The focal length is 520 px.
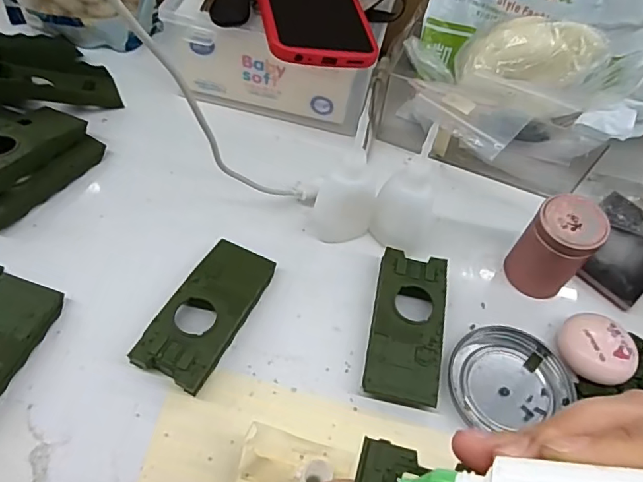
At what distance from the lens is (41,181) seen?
0.385 m

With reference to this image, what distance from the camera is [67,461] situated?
11.38 inches

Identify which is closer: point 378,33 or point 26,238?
point 26,238

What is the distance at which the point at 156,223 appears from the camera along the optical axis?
38.5cm

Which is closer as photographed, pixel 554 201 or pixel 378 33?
pixel 554 201

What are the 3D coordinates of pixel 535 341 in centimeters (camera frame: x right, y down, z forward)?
(14.7, 6.9, 36.0)

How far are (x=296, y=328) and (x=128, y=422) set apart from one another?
0.383ft

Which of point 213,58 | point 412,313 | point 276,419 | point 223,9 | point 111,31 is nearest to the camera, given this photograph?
point 276,419

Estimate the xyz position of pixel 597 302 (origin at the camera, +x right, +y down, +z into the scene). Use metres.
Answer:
(0.206, 0.046, 0.391)

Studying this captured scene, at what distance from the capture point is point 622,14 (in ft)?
1.359

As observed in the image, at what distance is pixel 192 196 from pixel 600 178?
0.350 meters

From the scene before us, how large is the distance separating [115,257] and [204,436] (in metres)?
0.141

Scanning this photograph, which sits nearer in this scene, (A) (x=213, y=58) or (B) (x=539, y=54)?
(B) (x=539, y=54)

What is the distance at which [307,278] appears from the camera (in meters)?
0.372

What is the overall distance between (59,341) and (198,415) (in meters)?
0.102

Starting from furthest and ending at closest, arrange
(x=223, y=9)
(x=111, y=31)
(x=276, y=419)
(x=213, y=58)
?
1. (x=111, y=31)
2. (x=213, y=58)
3. (x=223, y=9)
4. (x=276, y=419)

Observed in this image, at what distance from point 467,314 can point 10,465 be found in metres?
0.293

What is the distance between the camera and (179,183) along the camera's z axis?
1.352 ft

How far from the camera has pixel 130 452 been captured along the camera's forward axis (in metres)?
0.294

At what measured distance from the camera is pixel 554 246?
13.72 inches

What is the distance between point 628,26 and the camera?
0.408 m

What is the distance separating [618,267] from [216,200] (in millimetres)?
314

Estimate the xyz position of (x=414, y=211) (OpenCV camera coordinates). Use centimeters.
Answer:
(6.6, -2.1, 36.8)
